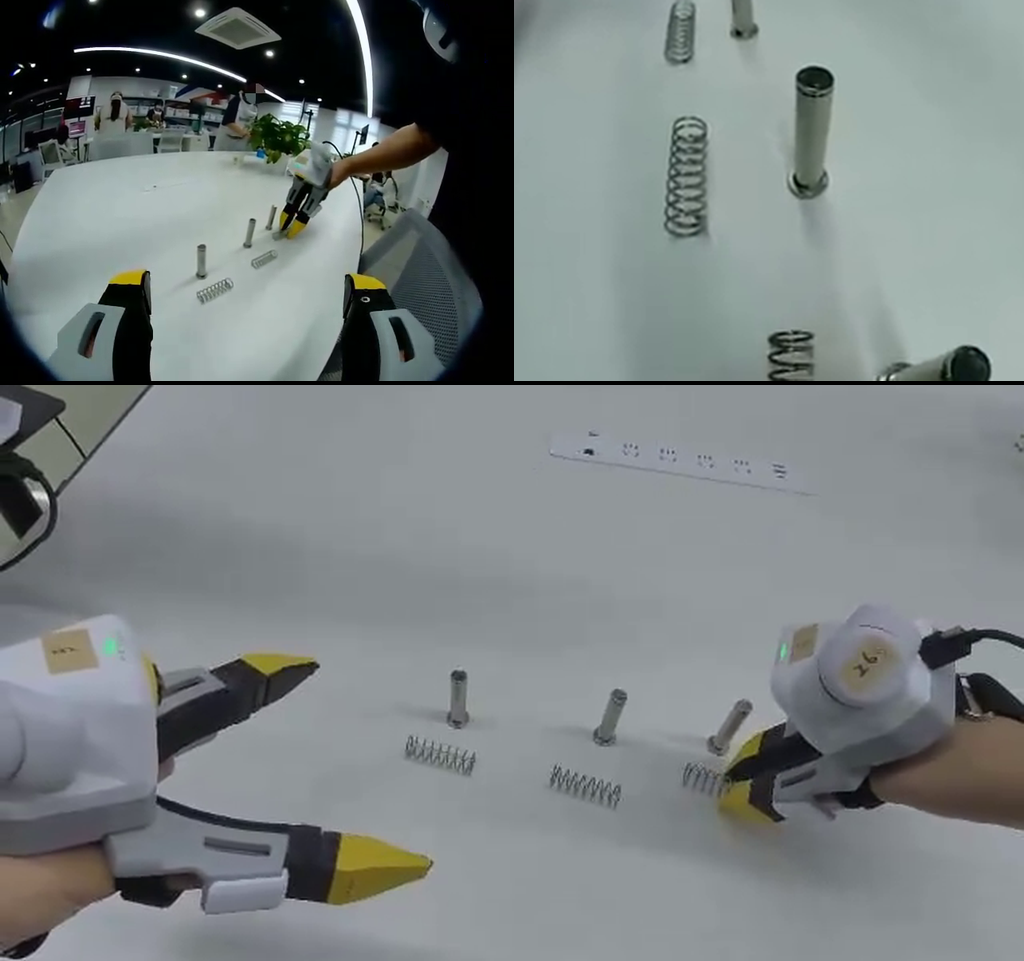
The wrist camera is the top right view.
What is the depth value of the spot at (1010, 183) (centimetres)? 15.9 cm.
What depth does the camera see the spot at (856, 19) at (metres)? 0.229 m.
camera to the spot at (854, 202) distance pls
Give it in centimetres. 15.6 cm.
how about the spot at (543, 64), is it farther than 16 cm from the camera Yes.
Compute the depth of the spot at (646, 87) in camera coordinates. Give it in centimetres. 20.1 cm.
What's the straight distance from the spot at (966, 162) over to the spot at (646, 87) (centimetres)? 16.6 cm.
